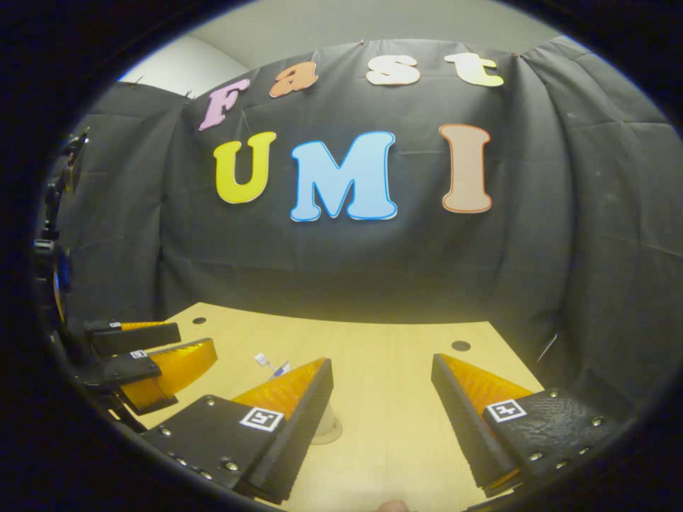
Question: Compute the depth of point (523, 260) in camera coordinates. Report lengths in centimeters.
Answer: 49.3

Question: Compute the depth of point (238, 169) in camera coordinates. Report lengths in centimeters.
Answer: 78.3

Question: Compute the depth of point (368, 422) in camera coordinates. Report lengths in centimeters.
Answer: 29.0

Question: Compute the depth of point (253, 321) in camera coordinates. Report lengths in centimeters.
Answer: 71.5

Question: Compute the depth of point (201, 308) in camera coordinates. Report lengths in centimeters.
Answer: 82.8

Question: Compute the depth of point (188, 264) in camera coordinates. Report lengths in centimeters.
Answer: 91.6

